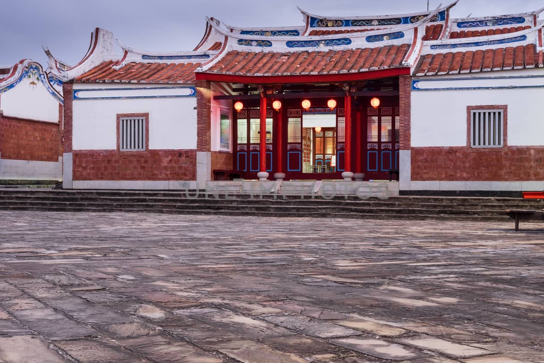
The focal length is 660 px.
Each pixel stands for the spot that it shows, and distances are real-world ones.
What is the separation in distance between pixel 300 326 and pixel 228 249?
14.0 feet

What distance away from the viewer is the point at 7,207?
58.5ft

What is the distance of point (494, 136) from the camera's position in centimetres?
1713

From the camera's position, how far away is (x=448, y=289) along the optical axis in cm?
506

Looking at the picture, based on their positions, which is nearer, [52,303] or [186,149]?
[52,303]

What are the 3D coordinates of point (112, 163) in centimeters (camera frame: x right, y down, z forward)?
(-481, -55, 2015)

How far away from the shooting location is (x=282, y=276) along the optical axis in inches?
225

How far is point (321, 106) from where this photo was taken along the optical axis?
2080cm

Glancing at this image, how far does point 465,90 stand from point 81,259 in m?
13.1

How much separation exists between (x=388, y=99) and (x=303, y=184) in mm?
4151

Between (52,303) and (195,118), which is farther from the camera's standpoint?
(195,118)

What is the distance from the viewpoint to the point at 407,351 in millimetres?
3160

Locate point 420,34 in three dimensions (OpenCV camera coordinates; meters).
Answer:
(4.29, -4.24, 19.09)

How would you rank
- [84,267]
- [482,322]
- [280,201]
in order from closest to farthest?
1. [482,322]
2. [84,267]
3. [280,201]

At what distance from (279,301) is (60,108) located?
27.9 m

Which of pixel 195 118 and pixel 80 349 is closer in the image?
pixel 80 349

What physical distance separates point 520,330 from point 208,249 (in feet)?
15.5

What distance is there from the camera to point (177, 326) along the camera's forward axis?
370 cm

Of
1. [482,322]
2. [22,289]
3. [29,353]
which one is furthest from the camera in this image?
[22,289]

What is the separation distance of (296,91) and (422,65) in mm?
4227

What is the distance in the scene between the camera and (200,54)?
2130 centimetres

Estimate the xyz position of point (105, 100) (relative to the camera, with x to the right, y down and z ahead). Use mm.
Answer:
(-5048, -2458, 20219)

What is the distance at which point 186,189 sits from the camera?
1877 cm
